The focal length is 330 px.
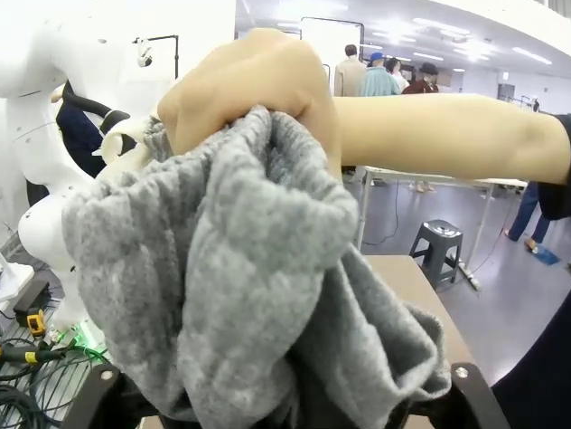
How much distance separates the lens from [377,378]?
0.225 ft

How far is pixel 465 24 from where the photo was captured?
3938 mm

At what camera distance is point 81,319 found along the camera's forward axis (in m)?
0.622

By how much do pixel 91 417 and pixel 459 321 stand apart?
216.9 centimetres

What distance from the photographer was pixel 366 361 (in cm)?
6.9

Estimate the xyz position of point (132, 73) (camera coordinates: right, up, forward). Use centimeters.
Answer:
(-118.1, 109.2, 218.0)

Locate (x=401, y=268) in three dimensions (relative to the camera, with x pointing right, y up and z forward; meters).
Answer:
(0.302, -0.139, 0.808)

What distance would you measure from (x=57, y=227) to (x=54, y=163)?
140 millimetres

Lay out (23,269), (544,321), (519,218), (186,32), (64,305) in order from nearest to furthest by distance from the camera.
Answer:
(64,305) < (23,269) < (544,321) < (519,218) < (186,32)

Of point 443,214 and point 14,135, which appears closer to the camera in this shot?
point 14,135

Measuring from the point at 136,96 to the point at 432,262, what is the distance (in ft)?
8.178

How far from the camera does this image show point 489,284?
2124 mm

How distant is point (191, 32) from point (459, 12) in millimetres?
3586

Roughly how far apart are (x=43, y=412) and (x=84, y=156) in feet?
7.708

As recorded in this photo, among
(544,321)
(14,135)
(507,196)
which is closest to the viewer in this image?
(14,135)

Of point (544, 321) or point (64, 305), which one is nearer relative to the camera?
point (64, 305)

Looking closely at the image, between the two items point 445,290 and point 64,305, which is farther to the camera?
point 445,290

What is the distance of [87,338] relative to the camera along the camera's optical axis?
632 mm

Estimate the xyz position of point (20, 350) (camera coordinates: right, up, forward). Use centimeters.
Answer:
(-62.9, -31.7, 53.8)

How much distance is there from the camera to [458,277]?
2222 mm

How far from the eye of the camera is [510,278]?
2.187 metres

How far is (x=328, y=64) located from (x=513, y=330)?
3.720 metres

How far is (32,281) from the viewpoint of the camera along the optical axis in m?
0.795
